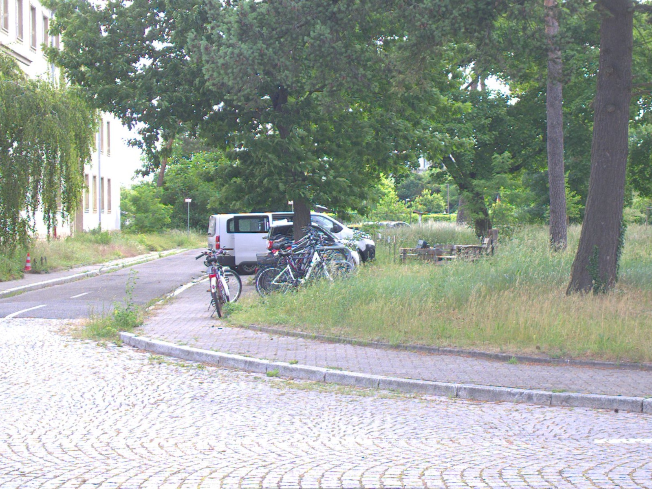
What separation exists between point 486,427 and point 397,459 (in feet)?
5.38

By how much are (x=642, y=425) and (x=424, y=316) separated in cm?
672

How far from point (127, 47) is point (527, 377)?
70.2 feet

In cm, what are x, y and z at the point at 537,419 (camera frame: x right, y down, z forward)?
(165, 136, 1089)

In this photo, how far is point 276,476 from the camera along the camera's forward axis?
8167 millimetres

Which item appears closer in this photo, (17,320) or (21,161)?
(17,320)

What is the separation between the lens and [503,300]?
2035 centimetres

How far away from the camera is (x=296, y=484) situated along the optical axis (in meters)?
7.94

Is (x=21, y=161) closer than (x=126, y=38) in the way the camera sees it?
No

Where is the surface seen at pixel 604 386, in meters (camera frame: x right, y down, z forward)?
(2.50, 1.27, 12.54)

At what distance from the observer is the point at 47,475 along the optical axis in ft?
27.2

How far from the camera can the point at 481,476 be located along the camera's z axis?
323 inches

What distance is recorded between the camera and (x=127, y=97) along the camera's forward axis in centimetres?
3197

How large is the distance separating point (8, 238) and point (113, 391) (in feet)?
104

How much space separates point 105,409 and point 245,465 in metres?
3.43

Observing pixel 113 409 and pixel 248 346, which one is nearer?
pixel 113 409

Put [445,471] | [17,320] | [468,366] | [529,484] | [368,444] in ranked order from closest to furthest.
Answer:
[529,484] < [445,471] < [368,444] < [468,366] < [17,320]

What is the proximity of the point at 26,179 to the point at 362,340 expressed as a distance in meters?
29.4

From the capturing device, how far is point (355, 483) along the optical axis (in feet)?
25.8

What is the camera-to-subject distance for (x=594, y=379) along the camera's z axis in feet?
42.6

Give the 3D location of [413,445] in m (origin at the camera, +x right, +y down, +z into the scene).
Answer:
(0.59, 1.34, 9.35)

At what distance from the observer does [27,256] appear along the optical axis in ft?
129

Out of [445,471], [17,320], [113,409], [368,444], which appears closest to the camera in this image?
[445,471]
